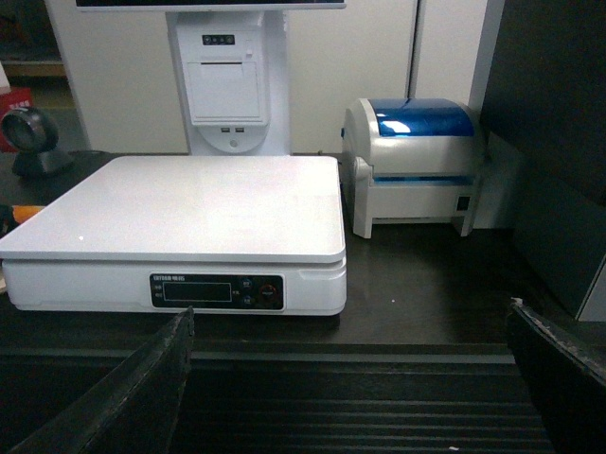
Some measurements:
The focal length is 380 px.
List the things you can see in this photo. There is a white flat-topped scale, a white machine with a blue cover, a white post with a built-in printer, a round dark device on a stand, and dark gripper fingers.
For this image, determine the depth of the spot at x=378, y=428. Measure in mm. 443 mm from the camera.
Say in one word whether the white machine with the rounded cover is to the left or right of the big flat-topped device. Right
Measure how far the white receipt-printer post seen at x=227, y=85 and the blue lid seen at x=428, y=120 are from each other. Measure in mm. ~308 mm
Between the spot at x=378, y=428 and the round dark scanner seen at x=29, y=143, what's the distance? Measure in mm. About 816 mm.
The blue lid seen at x=428, y=120 closer than 700 mm to the lens? Reply YES or NO. YES
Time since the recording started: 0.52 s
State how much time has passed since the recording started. 0.52 s
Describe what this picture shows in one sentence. A gripper's view of a dark counter holding what looks like checkout or weighing equipment, in front of a pale wall.
